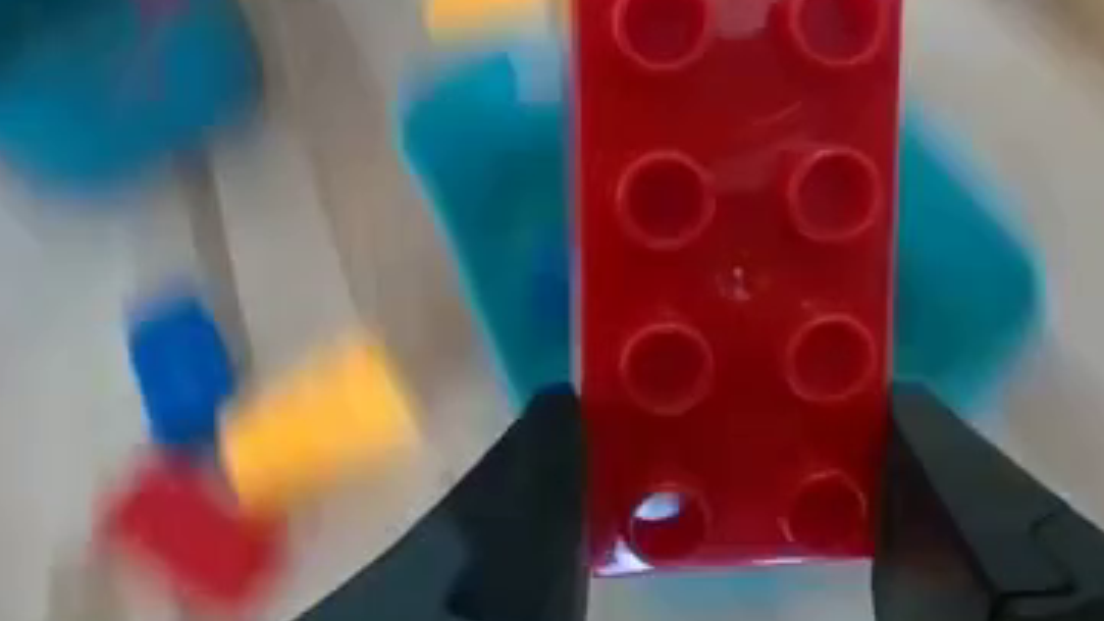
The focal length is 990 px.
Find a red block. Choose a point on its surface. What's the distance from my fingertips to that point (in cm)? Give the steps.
Where the fingertips would meet: pixel (692, 434), depth: about 10.9 cm
Red block: pixel (735, 255), depth: about 9.4 cm
Ahead = object depth - fingertip depth = 9.4 - 10.9 = -1.5 cm
Right of the fingertips: about 0.3 cm
Down from the fingertips: about -1.9 cm
Total distance = sqrt(ahead^2 + right^2 + down^2) = sqrt((-1.5)^2 + 0.3^2 + (-1.9)^2) = 2.4 cm
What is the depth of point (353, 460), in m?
0.342
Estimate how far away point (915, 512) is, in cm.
7.5
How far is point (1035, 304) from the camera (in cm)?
24.8
